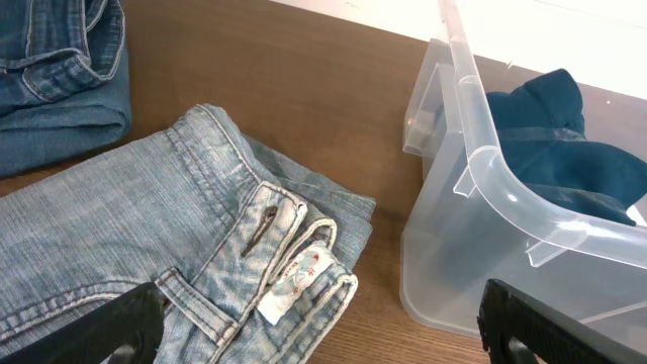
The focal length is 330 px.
What move in the plane at right angles to the fingers makes the tool tip face the jeans located at (64, 57) head-on?
Options: 18.5 cm right and 5.1 cm up | 18.5 cm right and 5.1 cm down | 18.5 cm left and 5.1 cm down | 18.5 cm left and 5.1 cm up

18.5 cm left and 5.1 cm up

How far does the TCP still need to travel forward to reach the level of the light denim located at (145, 216)?
Options: 17.3 cm | 9.2 cm | 4.9 cm

9.2 cm

sideways offset the light denim located at (145, 216) vs gripper
Options: 10.4 cm left | 10.4 cm right

10.4 cm left

How far across, left or right, is the container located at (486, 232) from the jaws?
Options: 7.4 cm left | 7.4 cm right

7.4 cm right

Approach-axis distance from fingertips to the container, please.
Options: 3.4 cm | 5.2 cm | 7.9 cm | 2.2 cm

5.2 cm

